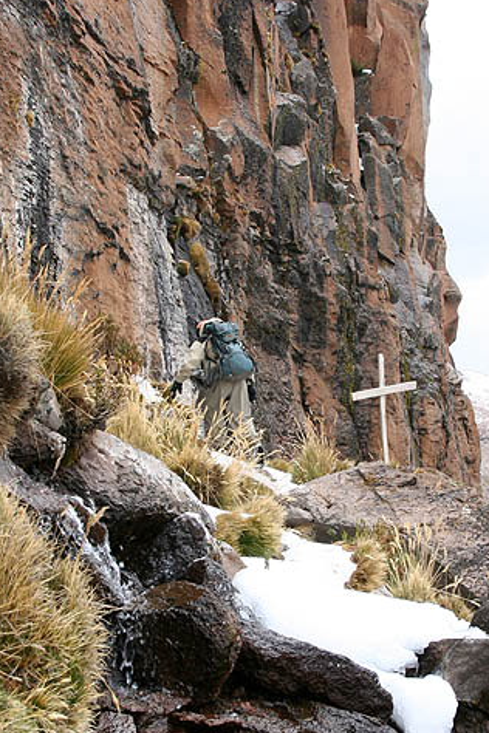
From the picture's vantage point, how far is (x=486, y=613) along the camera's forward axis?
4.85 metres

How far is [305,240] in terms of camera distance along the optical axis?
1906cm

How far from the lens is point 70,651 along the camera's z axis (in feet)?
8.35

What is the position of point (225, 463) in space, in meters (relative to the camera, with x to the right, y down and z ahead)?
(-0.18, 0.95, 7.28)

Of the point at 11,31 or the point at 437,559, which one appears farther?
the point at 11,31

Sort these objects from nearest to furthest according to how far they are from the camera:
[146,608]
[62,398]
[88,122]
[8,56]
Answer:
[146,608] < [62,398] < [8,56] < [88,122]

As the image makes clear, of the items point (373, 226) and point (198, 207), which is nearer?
point (198, 207)

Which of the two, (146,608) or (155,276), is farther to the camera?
(155,276)

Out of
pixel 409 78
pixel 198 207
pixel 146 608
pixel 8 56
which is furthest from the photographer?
pixel 409 78

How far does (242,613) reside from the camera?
427 centimetres

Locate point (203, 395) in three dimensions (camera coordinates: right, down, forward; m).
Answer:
(-0.55, 0.42, 10.44)

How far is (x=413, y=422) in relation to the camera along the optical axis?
76.6 feet

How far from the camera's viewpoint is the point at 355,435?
19.5 m

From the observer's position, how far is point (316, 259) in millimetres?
19368

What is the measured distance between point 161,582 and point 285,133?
16788mm

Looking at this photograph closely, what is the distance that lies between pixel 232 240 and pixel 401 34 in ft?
61.0

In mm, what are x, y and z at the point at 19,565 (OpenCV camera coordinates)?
(-754, 670, 2514)

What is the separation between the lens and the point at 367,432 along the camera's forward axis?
1958 centimetres

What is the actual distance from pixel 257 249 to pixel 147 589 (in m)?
14.0

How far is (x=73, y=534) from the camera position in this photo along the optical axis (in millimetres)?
3690

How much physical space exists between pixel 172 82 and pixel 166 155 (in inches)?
74.3

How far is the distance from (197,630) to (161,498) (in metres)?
1.09

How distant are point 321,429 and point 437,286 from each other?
12.4m
